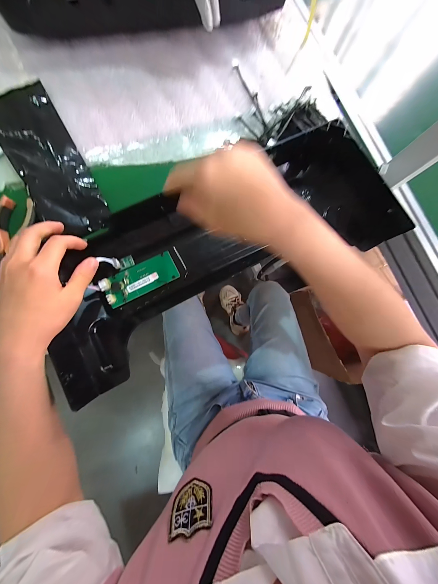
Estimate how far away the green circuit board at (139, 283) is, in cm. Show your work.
Opposite edges: (105, 295), (174, 261)
Physical size ~ 11.8 cm
Apparent size = sqrt((174 - 105)**2 + (295 - 261)**2) = 77 px
Focal length ~ 210 px
Depth = focal length * physical size / apparent size = 210 * 11.8 / 77 = 32.2 cm
